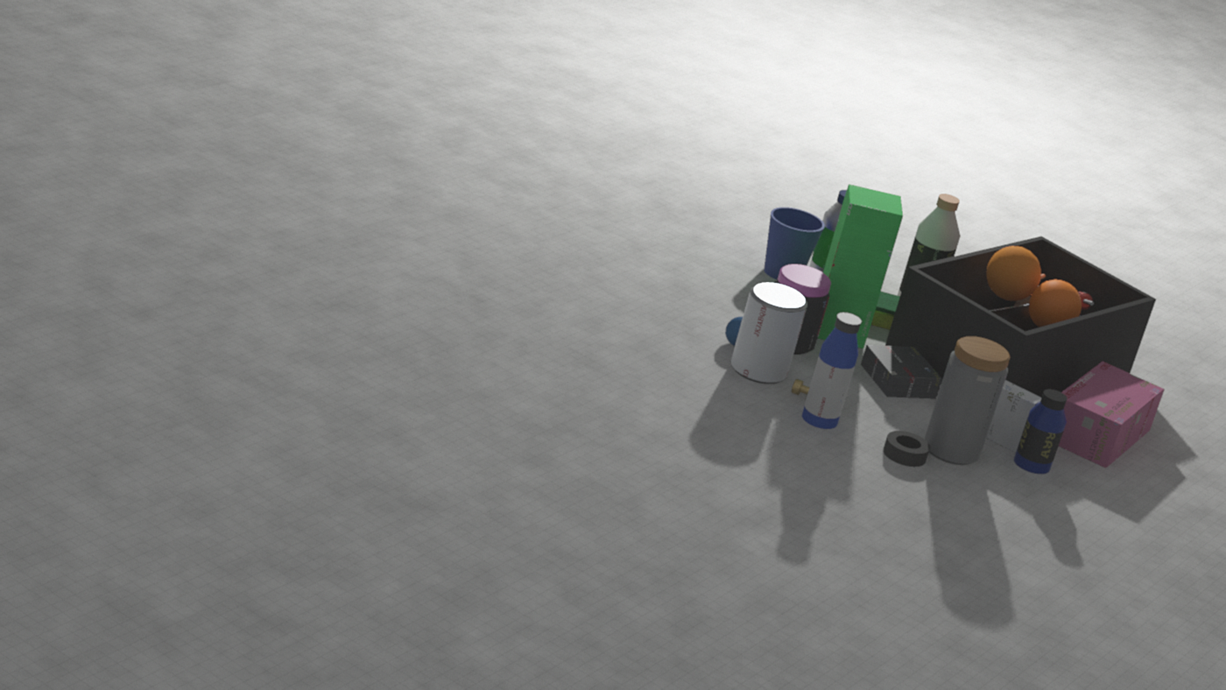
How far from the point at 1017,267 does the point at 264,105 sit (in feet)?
3.647

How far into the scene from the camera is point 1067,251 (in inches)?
134.53

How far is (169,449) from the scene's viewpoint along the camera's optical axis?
2650 mm

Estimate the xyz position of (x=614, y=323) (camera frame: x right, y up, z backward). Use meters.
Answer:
(0.002, 0.028, -3.174)

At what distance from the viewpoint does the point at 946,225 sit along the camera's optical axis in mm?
3374

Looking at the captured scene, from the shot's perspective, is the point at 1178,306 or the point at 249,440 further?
the point at 1178,306

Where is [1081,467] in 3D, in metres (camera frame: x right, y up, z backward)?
(0.591, -0.154, -3.101)

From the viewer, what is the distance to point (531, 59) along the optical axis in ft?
13.089

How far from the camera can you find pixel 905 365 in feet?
10.439

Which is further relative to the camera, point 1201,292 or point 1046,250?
point 1201,292

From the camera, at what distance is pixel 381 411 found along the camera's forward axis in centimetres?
282.8

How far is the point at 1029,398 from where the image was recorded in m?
3.071

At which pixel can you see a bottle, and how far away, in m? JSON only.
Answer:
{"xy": [833, 374], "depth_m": 3.004}

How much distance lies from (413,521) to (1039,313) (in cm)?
102.7

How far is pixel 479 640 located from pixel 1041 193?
5.878 feet

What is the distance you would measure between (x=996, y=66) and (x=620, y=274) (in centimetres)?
143.4

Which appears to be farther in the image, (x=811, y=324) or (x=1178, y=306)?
(x=1178, y=306)

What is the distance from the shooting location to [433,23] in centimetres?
403.9
